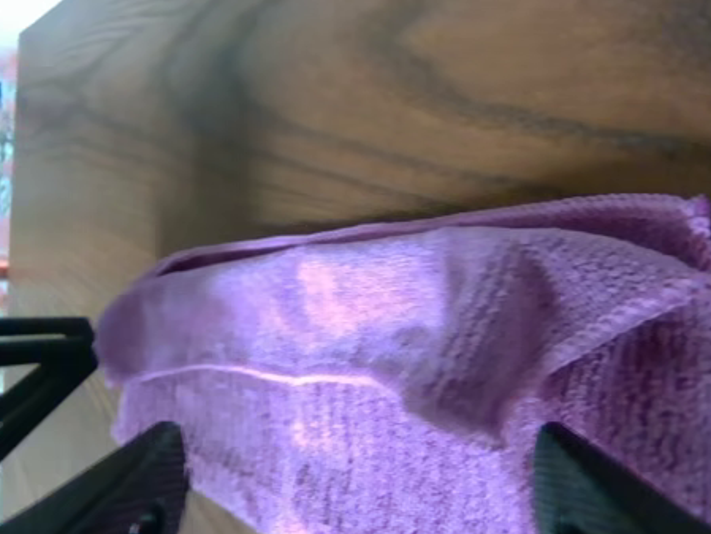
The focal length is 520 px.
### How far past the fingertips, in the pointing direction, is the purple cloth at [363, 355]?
about 6.5 cm

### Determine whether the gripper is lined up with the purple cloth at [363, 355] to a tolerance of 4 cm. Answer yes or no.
yes

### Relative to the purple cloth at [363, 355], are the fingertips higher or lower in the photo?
lower

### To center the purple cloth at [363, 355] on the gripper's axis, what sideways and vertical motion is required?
right by 0.3 cm, down by 2.0 cm

